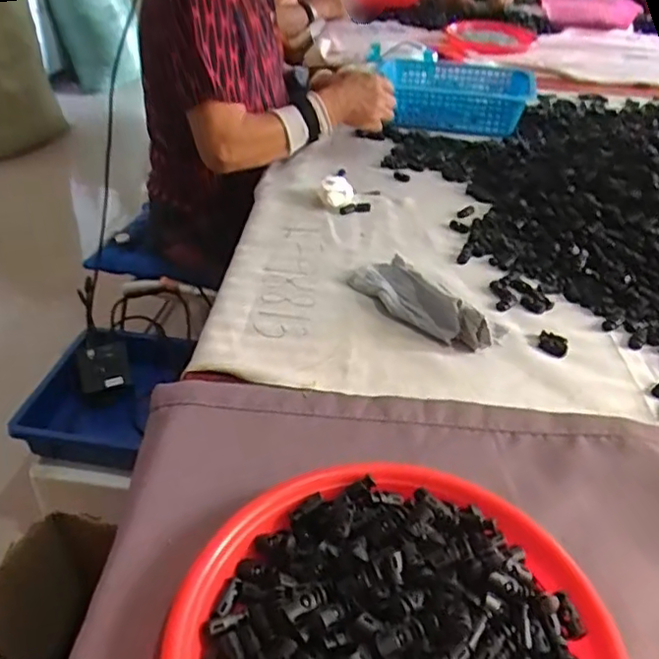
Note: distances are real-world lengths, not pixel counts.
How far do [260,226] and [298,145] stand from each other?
246mm

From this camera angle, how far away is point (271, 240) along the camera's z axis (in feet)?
2.579

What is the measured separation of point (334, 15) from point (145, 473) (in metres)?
1.742

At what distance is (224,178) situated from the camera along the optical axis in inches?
36.62

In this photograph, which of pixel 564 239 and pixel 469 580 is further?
pixel 564 239

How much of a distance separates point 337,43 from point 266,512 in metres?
1.481

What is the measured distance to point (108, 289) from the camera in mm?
1097

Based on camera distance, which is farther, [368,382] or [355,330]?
[355,330]

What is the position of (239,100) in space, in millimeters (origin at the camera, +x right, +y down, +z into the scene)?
(-136, -345, 923)

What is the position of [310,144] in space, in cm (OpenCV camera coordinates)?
(-3.1, -30.1, 99.4)

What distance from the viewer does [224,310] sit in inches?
25.78

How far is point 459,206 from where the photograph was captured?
2.911 feet

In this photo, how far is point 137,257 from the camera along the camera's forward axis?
3.741 feet

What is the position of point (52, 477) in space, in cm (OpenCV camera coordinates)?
(-40.5, 21.7, 89.5)

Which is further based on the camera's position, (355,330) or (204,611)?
(355,330)

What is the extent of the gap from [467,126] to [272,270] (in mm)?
581

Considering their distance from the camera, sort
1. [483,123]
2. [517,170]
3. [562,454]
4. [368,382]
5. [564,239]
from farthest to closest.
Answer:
1. [483,123]
2. [517,170]
3. [564,239]
4. [368,382]
5. [562,454]

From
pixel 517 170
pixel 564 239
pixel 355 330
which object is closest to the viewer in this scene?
pixel 355 330

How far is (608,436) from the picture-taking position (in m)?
0.509

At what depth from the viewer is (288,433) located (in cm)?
51.6

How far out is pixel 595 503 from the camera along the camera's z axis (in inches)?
18.21

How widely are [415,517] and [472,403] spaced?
0.166m

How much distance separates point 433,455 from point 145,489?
22.9 centimetres
